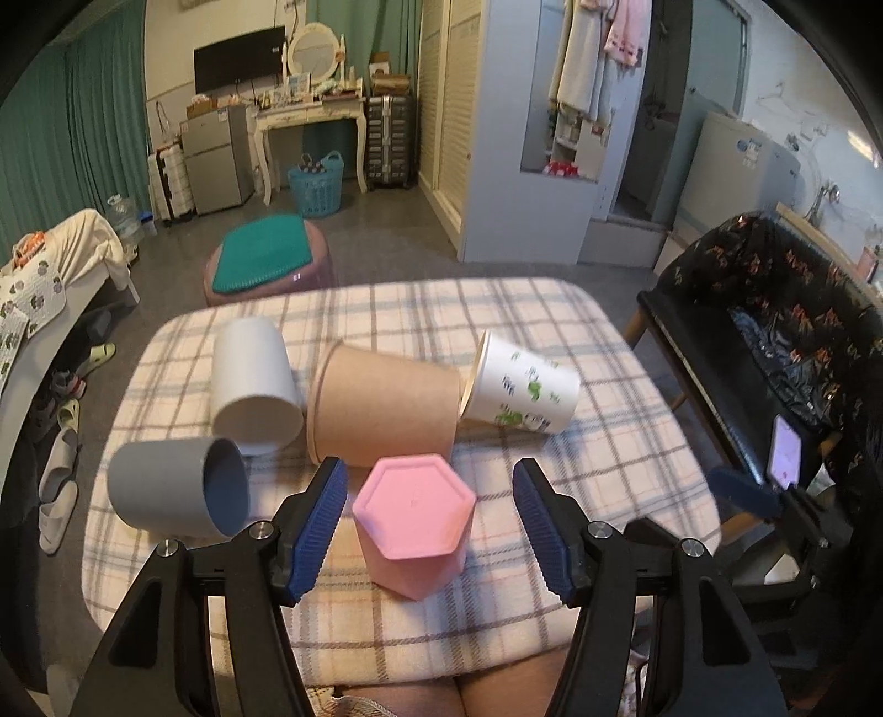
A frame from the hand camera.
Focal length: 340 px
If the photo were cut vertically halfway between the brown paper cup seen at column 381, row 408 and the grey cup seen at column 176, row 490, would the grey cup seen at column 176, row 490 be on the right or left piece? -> Left.
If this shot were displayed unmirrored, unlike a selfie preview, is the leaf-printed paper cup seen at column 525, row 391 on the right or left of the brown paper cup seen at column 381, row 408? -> Right.
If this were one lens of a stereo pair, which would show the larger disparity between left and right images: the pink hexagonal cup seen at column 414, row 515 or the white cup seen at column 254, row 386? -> The pink hexagonal cup.
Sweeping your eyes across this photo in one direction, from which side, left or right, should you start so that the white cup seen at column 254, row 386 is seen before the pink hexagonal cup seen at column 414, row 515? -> Left.
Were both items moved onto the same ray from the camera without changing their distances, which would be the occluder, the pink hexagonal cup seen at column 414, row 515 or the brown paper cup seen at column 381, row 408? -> The pink hexagonal cup.
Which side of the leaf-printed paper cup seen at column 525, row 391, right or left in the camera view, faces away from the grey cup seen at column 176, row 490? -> Right.
